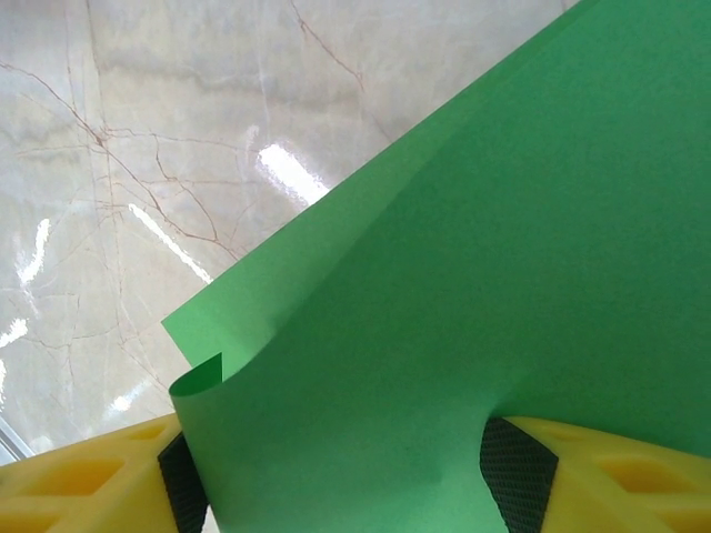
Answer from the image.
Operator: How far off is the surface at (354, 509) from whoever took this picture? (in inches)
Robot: 3.5 inches
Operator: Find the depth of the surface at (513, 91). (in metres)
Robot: 0.067 metres
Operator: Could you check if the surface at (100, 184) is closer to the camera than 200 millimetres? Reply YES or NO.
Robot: YES
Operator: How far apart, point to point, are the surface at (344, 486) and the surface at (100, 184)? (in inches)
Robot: 3.8 inches
